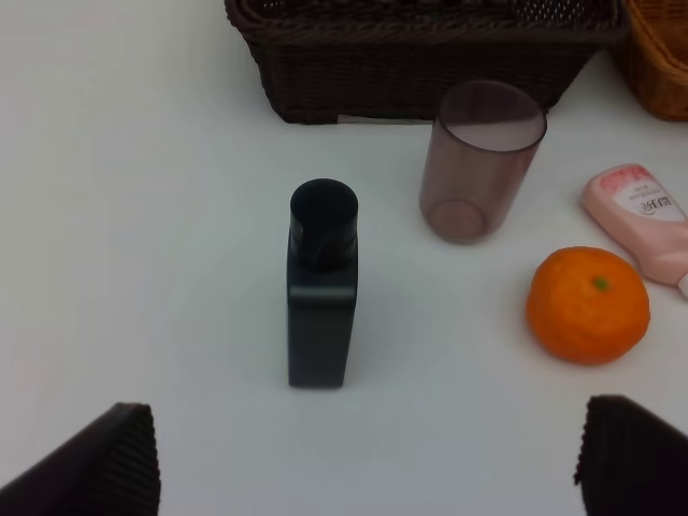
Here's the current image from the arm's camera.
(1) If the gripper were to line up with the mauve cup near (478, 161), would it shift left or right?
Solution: For the mauve cup near (478, 161), it's right.
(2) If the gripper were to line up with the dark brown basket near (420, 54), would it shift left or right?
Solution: For the dark brown basket near (420, 54), it's right.
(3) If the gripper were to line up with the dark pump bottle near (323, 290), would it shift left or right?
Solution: For the dark pump bottle near (323, 290), it's left.
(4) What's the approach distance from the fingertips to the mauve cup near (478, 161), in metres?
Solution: That'd be 0.278m.
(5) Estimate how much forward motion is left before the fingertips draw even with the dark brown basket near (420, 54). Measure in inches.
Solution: I'd say 15.2in.
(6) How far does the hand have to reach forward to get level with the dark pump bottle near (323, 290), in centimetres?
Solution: Estimated 16.5cm.
